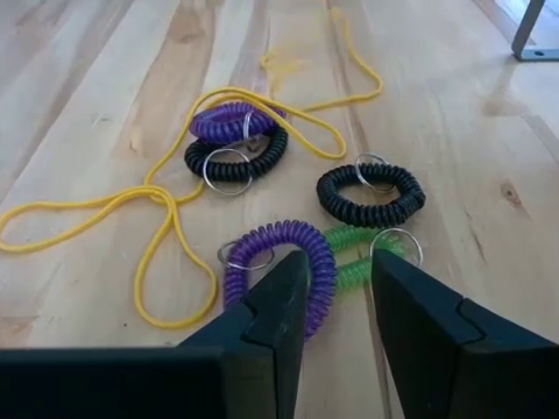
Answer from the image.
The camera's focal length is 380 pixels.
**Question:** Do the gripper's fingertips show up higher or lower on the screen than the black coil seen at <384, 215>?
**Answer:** lower

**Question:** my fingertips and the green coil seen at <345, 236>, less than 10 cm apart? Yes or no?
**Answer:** yes

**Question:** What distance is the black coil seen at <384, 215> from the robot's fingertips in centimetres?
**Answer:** 6.7 cm

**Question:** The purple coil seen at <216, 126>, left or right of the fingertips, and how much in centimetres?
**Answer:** left by 6.0 cm

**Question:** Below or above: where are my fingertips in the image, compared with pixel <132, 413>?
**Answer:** above

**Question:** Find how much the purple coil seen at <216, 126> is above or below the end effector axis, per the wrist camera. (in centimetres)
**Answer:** up by 2.7 cm

